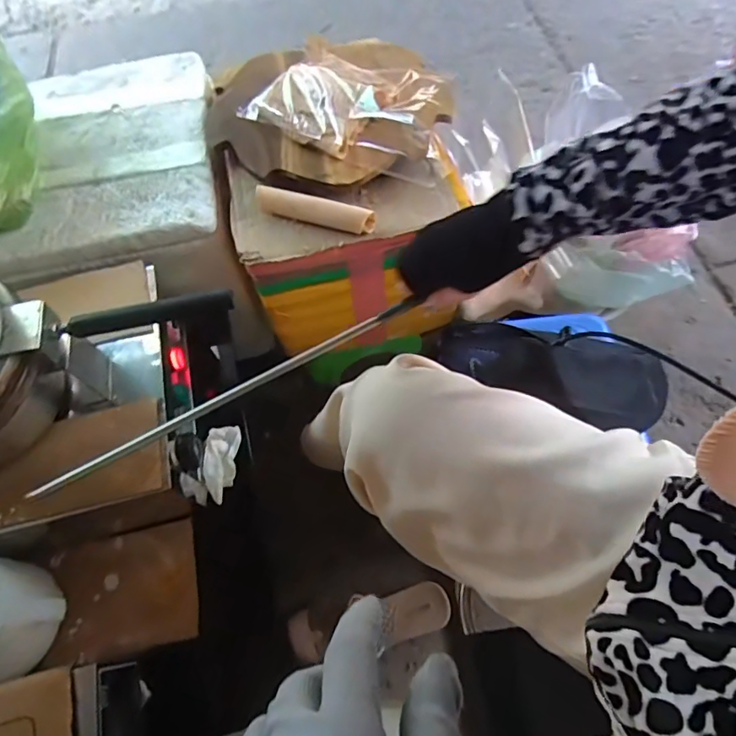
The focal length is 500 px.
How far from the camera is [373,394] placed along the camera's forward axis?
0.421m

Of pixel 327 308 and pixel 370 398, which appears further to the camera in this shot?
pixel 327 308

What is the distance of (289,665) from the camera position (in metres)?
0.684

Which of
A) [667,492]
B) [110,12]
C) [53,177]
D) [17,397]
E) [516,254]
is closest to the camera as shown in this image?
[667,492]

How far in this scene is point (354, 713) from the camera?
0.172m

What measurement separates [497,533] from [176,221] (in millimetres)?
500

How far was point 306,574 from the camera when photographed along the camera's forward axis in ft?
2.406

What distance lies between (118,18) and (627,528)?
207.1cm

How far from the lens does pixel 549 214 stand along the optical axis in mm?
378

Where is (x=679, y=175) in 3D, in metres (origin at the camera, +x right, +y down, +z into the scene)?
(0.218, -0.135, 0.351)

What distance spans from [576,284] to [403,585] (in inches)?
20.54

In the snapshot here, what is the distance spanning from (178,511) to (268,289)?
29.2 cm

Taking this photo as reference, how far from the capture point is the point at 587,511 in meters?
0.379

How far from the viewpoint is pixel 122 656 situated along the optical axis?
53.4 cm

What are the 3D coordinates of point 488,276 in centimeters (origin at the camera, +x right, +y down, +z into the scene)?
(10.1, -7.7, 41.9)

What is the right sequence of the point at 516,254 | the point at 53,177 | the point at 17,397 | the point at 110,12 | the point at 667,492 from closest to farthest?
the point at 667,492 → the point at 516,254 → the point at 17,397 → the point at 53,177 → the point at 110,12

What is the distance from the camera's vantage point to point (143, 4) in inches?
65.61

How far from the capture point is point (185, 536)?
1.882ft

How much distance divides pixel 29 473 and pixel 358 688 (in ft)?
1.443

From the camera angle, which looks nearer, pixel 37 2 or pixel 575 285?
pixel 575 285

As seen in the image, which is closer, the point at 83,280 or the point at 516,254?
the point at 516,254

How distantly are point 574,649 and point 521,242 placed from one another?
33.9cm

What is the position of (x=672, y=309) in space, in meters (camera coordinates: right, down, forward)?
(0.596, -0.115, 0.981)
